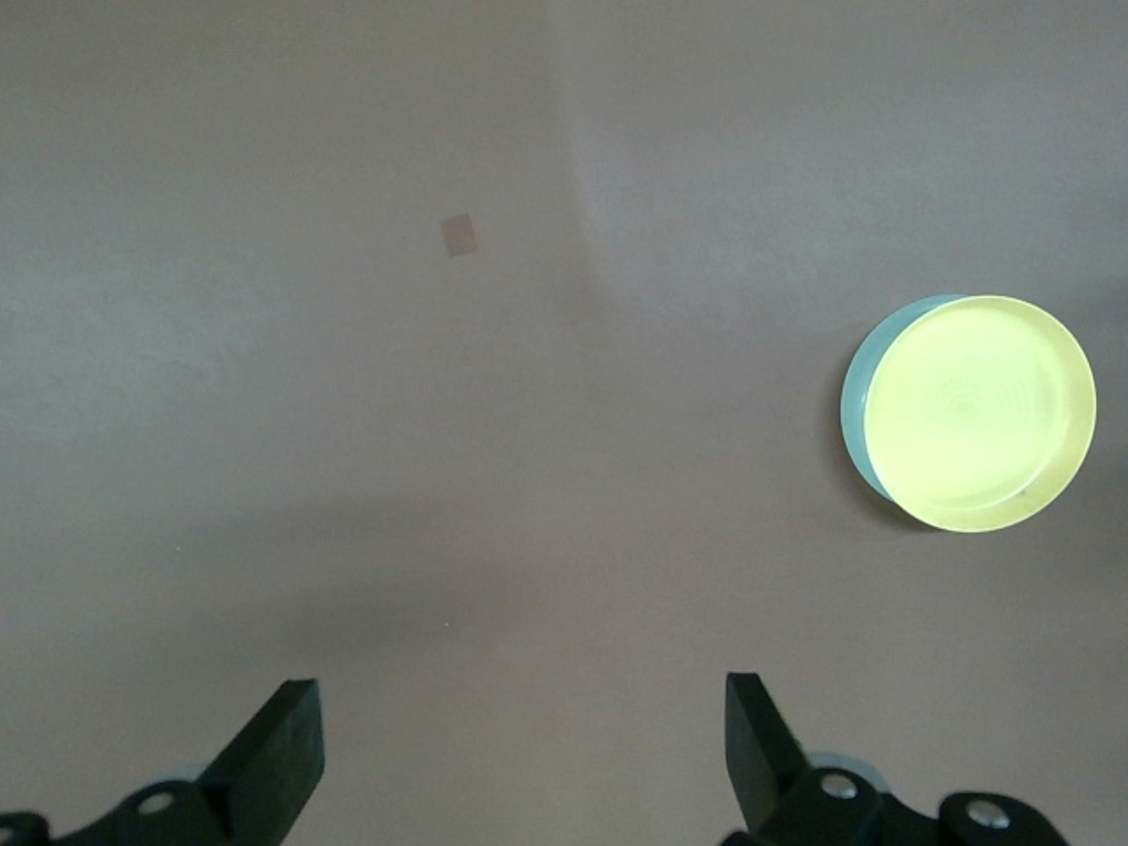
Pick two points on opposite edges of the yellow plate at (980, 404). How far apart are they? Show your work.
Physical size ≈ 18.7 cm
Edge pixels: (979, 296), (979, 531)
Size in pixels = 531 − 296 = 235 px
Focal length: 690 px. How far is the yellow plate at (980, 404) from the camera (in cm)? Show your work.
Depth = focal length × physical size ÷ size in pixels = 690 × 18.7 ÷ 235 = 54.9 cm
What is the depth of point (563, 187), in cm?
53.3
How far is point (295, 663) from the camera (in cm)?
57.0
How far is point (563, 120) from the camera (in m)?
0.527
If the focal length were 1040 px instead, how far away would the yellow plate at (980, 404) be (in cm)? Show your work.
Depth = focal length × physical size ÷ size in pixels = 1040 × 18.7 ÷ 235 = 82.8 cm
